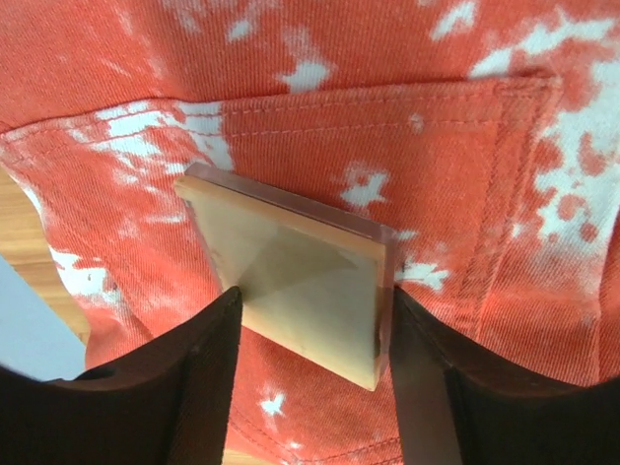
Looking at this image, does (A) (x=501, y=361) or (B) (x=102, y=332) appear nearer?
(A) (x=501, y=361)

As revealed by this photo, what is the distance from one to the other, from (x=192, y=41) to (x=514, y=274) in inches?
4.16

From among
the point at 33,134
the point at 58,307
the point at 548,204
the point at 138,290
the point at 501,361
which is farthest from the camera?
the point at 58,307

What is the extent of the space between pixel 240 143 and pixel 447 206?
0.06 m

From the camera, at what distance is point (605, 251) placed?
110mm

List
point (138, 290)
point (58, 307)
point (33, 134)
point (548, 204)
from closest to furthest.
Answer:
point (548, 204), point (33, 134), point (138, 290), point (58, 307)

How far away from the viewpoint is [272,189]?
0.12 m

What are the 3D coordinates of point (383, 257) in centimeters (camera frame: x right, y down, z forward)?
(1.9, 0.6, 10.7)

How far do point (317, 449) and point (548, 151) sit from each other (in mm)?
139

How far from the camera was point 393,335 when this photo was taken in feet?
0.40

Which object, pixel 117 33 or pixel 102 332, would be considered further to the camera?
pixel 102 332

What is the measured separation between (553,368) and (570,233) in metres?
0.05

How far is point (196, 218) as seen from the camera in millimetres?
132

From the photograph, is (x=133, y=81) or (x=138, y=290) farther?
(x=138, y=290)

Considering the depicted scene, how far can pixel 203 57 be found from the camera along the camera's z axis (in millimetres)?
98

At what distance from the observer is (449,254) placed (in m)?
0.12

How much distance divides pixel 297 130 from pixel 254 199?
23mm

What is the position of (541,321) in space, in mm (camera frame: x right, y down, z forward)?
(74, 28, 132)

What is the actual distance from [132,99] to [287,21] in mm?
49

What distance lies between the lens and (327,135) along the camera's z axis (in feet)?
0.34

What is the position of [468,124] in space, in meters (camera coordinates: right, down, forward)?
(0.036, -0.024, 0.095)

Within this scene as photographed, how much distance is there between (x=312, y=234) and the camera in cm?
10.9

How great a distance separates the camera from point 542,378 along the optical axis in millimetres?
70
